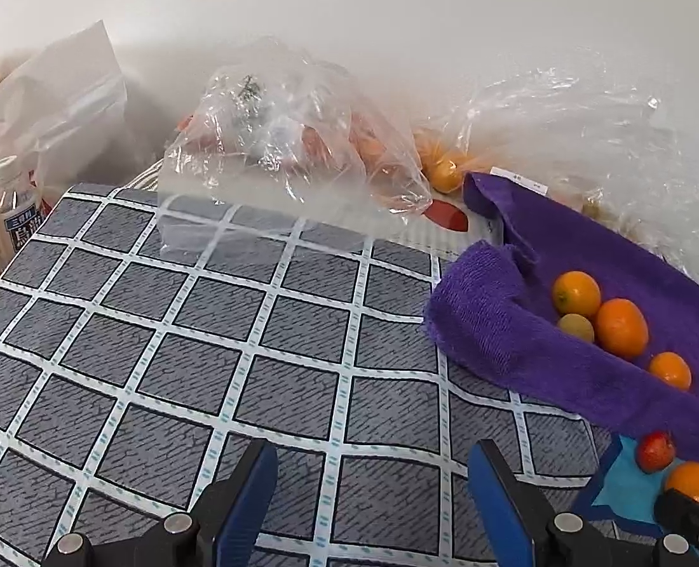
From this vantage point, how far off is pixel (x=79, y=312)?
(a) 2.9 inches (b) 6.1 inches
(b)
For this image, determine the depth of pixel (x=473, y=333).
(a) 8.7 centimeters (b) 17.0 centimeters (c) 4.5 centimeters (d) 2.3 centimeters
(b)
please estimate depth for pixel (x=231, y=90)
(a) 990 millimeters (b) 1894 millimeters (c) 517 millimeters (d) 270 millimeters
(d)
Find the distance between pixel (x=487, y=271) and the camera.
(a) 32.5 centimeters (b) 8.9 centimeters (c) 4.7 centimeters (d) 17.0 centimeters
(d)
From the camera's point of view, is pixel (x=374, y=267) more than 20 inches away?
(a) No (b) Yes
(a)
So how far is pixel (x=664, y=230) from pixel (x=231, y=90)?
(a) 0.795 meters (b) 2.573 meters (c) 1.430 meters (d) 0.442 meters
(d)
